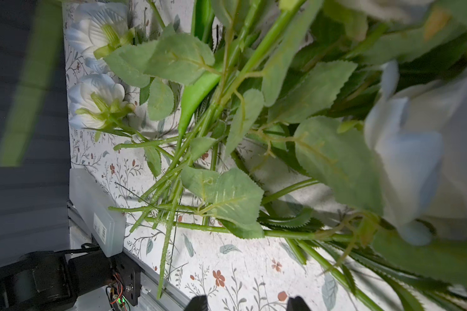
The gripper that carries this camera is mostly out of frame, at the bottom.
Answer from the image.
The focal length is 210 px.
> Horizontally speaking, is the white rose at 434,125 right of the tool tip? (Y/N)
Y.
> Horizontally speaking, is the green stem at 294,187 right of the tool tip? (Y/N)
Y.
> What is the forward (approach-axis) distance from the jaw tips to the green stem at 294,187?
9.0 cm.
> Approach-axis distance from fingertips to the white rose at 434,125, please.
1.3 cm.
